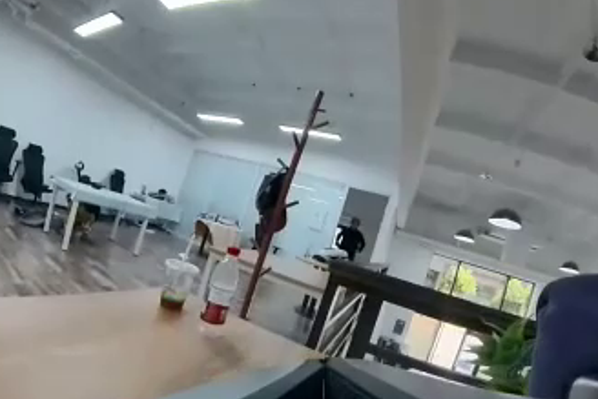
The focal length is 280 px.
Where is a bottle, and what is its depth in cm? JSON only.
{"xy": [225, 279], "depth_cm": 62.0}
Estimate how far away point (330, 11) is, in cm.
269.4
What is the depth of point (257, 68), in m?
4.18
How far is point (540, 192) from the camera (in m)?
4.57
